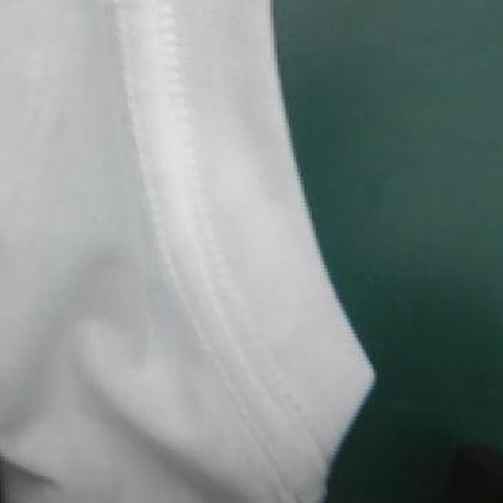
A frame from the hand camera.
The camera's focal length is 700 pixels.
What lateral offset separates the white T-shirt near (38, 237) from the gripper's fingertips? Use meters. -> 0.030 m to the left, approximately.
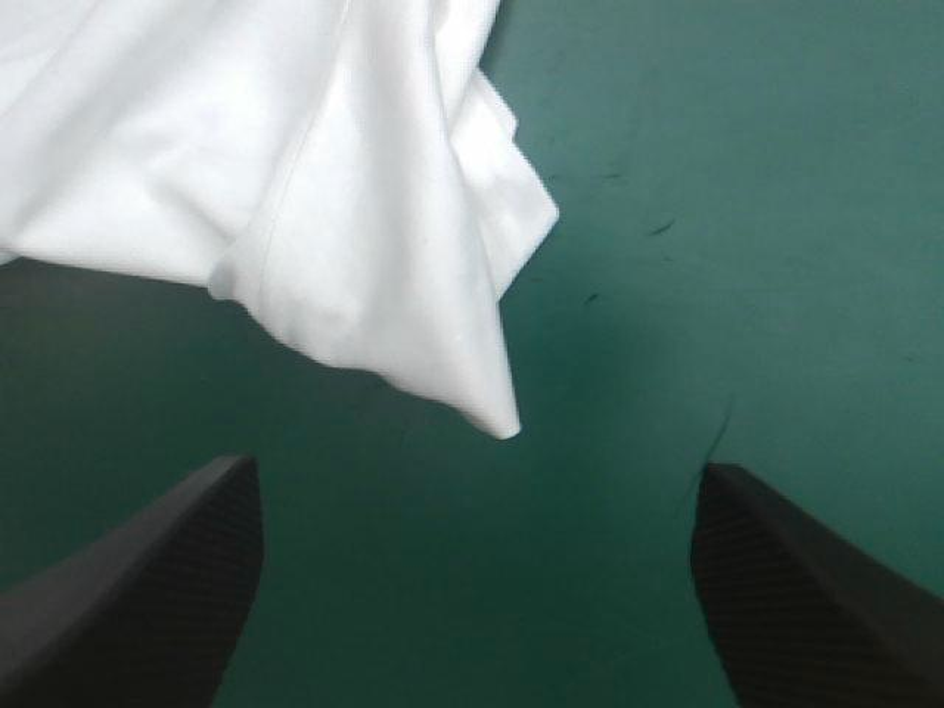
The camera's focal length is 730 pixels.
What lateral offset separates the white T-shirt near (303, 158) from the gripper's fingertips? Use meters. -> 0.059 m to the left, approximately.
